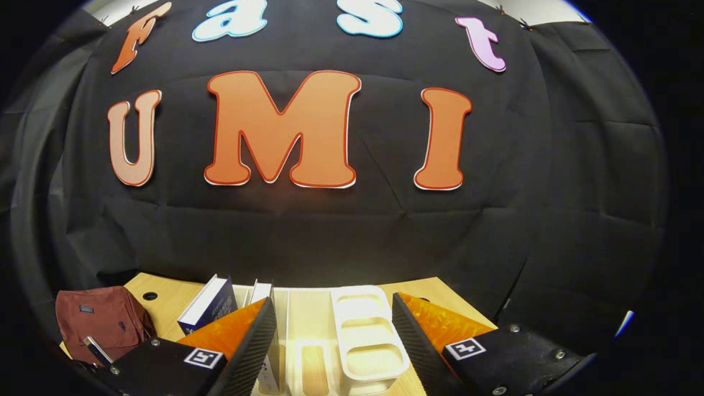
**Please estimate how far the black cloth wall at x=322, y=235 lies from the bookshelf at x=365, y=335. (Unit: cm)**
31.8 centimetres

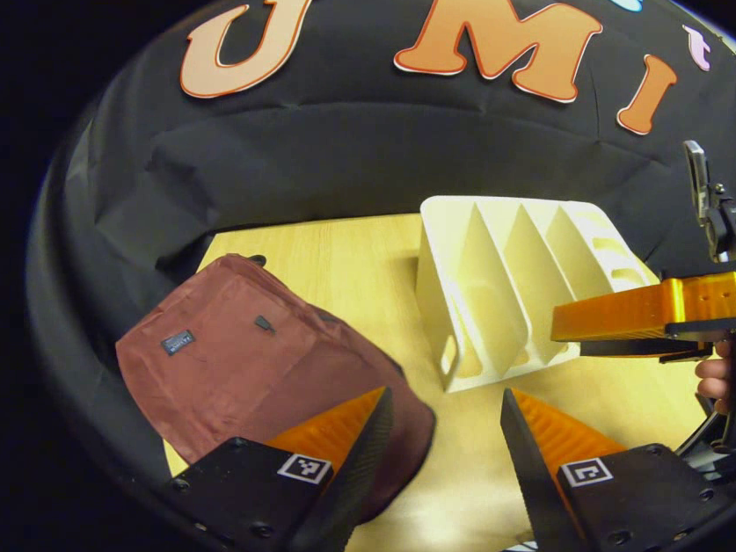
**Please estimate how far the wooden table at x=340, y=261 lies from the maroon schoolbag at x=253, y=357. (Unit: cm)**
30.2 centimetres

